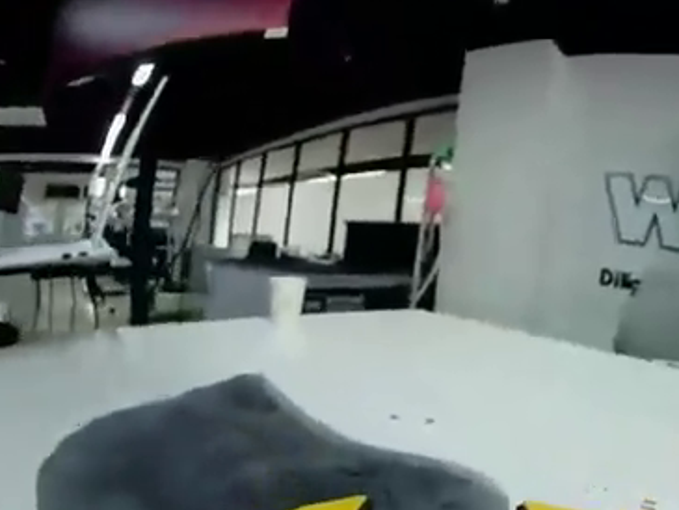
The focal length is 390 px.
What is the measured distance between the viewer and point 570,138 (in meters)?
2.289

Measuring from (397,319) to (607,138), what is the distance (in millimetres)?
2214

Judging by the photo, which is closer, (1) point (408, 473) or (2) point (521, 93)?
(1) point (408, 473)

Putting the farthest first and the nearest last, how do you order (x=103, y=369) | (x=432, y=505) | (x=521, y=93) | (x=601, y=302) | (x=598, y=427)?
(x=521, y=93)
(x=601, y=302)
(x=103, y=369)
(x=598, y=427)
(x=432, y=505)

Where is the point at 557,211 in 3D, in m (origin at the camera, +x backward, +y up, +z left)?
(-2.325, 0.340, -1.434)

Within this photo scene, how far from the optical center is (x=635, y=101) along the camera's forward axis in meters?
1.933

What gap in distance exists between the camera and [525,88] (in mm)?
2583

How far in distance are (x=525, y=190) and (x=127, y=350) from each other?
8.727 ft

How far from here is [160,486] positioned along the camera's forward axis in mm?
138

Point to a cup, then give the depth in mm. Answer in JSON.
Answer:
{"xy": [287, 296], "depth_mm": 757}

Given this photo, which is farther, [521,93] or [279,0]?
[521,93]

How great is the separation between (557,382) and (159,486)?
498mm

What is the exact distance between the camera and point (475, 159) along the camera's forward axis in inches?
113.02

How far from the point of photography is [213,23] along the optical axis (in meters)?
0.497

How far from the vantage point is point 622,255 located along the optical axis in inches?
76.47

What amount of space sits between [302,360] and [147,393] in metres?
0.219

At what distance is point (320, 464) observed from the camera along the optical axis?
0.516 feet

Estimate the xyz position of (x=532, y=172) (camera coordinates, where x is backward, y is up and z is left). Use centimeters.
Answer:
(-248.8, 63.3, -133.0)

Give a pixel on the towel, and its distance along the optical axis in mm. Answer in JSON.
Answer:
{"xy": [203, 484], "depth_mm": 142}
